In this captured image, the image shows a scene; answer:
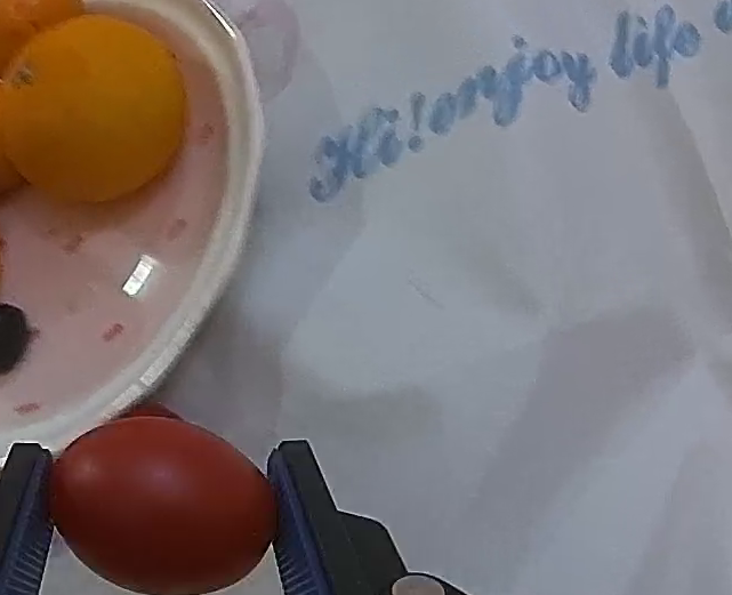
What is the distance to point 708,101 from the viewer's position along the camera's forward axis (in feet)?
0.594

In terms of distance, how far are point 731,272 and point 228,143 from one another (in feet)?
0.493

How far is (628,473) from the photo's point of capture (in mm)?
163

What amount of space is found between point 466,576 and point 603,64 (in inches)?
5.60

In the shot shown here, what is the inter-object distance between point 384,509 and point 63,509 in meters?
0.088

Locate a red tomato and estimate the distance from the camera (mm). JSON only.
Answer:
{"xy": [163, 522], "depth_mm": 98}

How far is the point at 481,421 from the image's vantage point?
16.5 cm

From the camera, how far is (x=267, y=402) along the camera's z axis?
0.189 meters

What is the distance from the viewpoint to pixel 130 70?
19.8 centimetres

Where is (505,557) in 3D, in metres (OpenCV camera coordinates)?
(0.036, 0.060, 0.158)

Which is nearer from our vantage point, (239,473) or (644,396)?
(239,473)

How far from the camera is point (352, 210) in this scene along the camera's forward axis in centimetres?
19.9

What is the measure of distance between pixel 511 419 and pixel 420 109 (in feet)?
0.294

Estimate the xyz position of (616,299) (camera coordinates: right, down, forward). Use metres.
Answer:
(0.065, 0.001, 0.173)

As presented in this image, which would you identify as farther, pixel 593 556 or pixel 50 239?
pixel 50 239

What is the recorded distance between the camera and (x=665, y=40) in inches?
7.43

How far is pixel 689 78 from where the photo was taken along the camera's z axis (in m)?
0.184

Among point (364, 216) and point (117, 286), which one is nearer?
point (364, 216)
